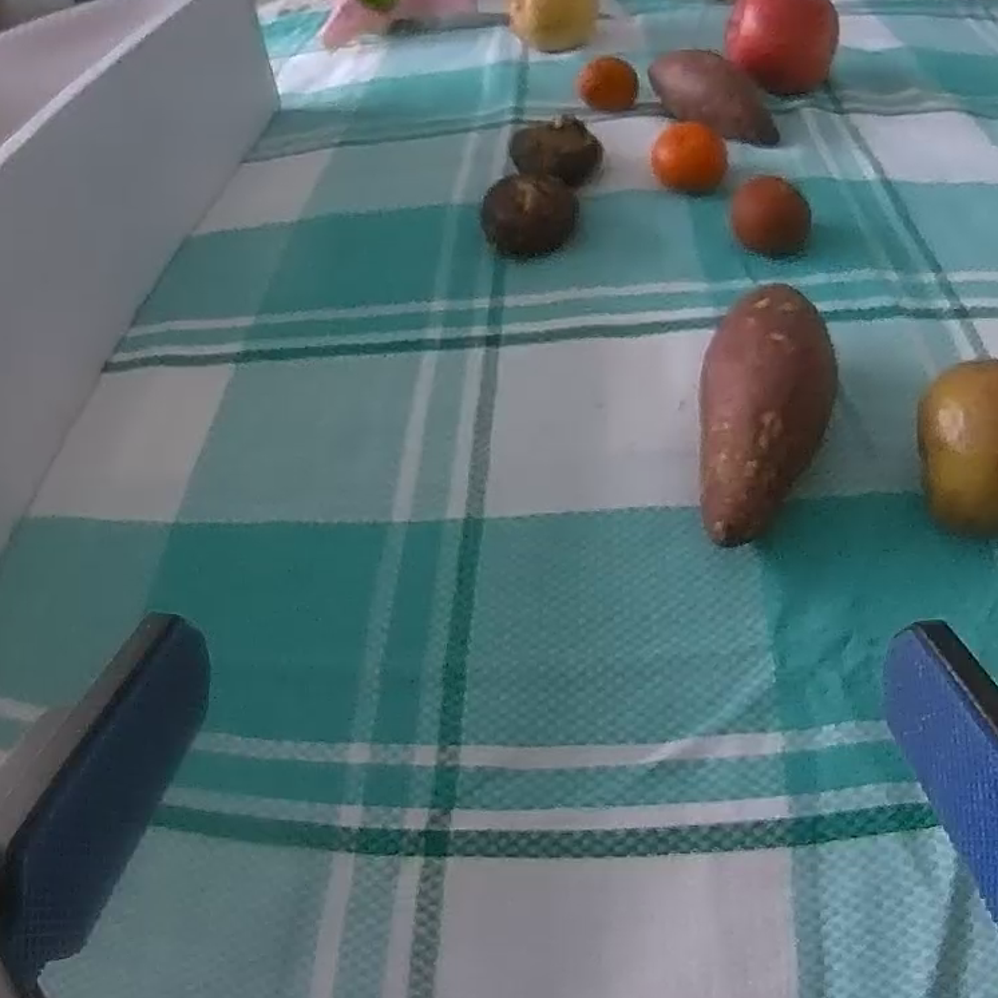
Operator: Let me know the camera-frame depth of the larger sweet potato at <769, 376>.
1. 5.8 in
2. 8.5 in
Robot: 2.
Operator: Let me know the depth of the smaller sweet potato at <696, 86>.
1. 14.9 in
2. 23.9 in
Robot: 1.
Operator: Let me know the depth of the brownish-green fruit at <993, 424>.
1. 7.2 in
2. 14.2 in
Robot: 1.
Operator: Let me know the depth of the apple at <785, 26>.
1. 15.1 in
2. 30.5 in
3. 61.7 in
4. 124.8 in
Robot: 1.
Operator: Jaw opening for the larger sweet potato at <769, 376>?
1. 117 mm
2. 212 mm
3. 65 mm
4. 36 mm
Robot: 4.
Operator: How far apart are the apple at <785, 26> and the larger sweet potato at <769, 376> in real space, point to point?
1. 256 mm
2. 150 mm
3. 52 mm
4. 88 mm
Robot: 1.
